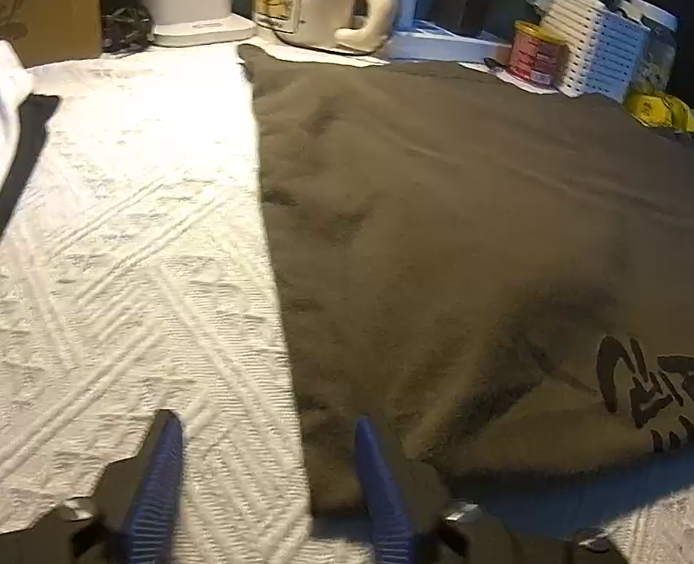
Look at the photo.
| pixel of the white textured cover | (124, 277) |
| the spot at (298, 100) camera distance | 24.9 centimeters. |
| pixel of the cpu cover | Not in view. |
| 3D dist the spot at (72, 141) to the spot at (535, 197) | 25.8 centimeters. |
